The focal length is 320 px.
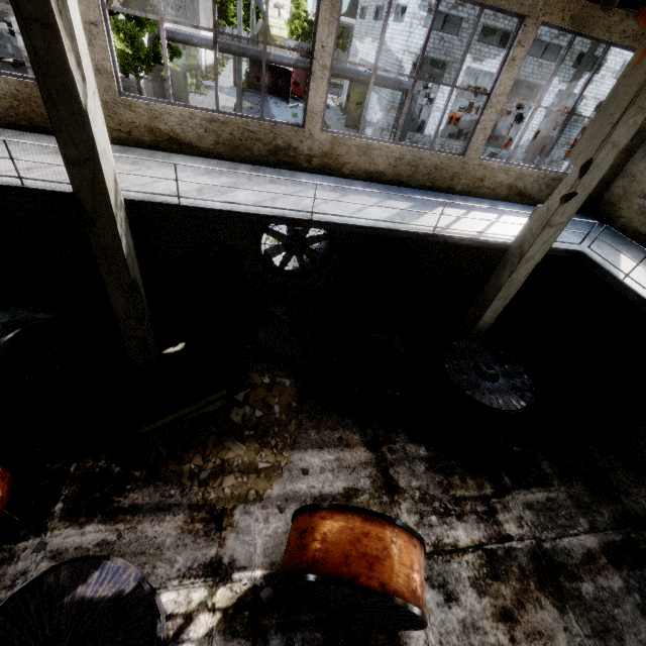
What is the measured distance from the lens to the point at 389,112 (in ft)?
89.1

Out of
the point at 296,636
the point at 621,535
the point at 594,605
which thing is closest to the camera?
the point at 296,636

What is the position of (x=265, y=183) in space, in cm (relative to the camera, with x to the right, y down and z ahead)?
(-123, -301, 695)

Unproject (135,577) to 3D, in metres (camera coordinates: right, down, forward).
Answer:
(-2.52, 3.43, 4.34)

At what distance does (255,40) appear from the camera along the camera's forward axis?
6164mm

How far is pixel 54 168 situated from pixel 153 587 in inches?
281

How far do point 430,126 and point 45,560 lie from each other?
1347 inches

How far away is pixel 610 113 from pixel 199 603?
9972 millimetres

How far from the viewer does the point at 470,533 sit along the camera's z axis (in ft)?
20.9

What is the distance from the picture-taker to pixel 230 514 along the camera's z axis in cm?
587

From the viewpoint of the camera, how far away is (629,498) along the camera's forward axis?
7.60 meters

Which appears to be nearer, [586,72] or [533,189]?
[533,189]

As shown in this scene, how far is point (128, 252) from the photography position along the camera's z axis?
562 centimetres

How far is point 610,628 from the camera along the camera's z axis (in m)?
5.66

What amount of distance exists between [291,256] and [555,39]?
3200cm

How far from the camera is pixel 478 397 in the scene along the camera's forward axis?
21.9 feet

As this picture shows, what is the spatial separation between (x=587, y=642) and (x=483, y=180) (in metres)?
9.74

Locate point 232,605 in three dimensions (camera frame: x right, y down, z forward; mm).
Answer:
(-1395, 4357, 4988)

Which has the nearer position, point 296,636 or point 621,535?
point 296,636

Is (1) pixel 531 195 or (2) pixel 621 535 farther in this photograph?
(1) pixel 531 195

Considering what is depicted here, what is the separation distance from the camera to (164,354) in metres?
8.14

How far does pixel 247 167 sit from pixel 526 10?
6.36m

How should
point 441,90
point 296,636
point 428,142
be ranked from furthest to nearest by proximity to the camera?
point 428,142 > point 441,90 > point 296,636
